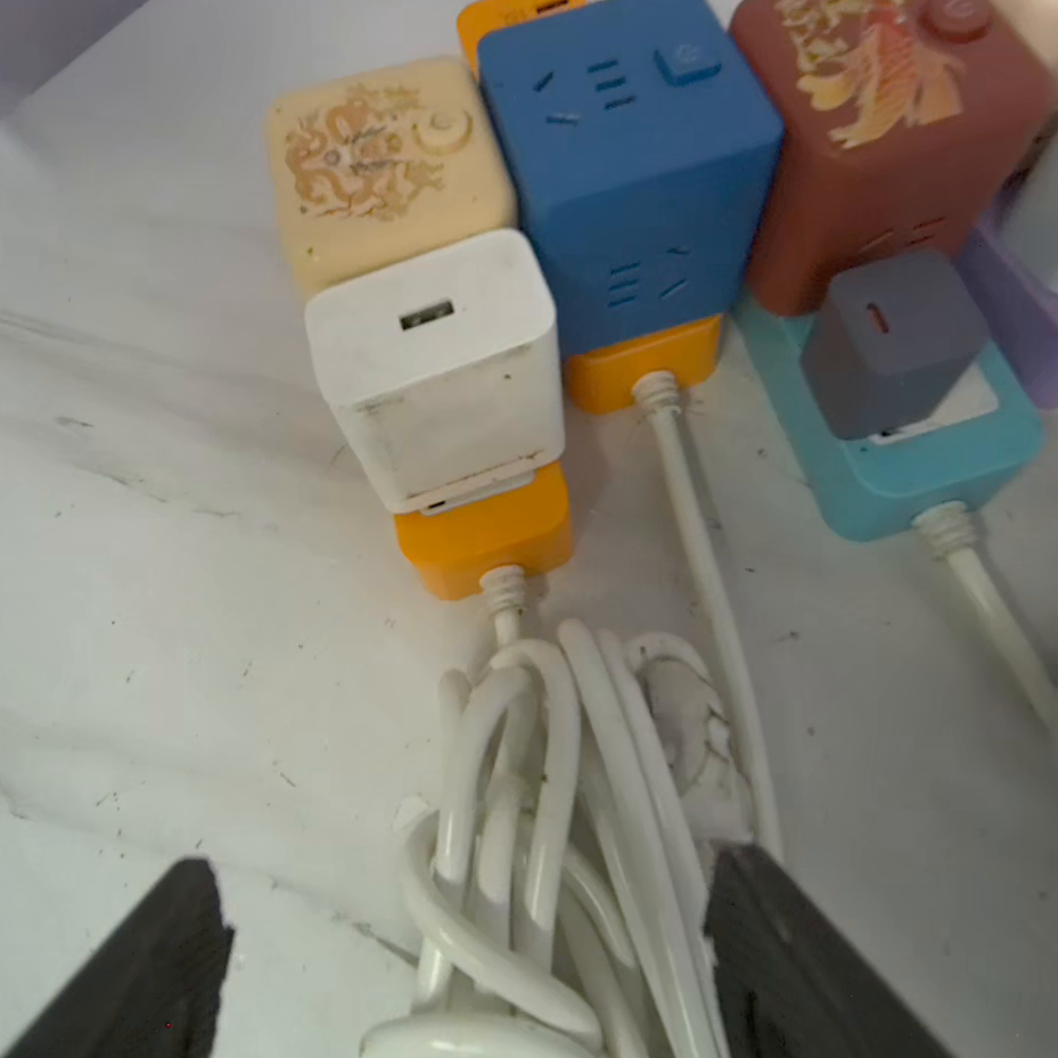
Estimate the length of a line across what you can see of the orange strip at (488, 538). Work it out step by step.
True span: about 4.5 cm
Opposite edges: (412, 564), (570, 511)
Span in pixels = sqrt((570 - 412)^2 + (564 - 511)^2) = 167 px
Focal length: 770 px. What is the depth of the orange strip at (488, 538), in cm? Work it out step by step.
Depth = focal length * true span / span in pixels = 770 * 4.5 / 167 = 20.7 cm
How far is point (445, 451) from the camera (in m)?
0.182
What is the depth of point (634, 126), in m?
0.175
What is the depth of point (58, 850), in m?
0.221
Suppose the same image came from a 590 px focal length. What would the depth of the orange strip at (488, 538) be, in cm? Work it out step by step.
Depth = focal length * true span / span in pixels = 590 * 4.5 / 167 = 15.9 cm
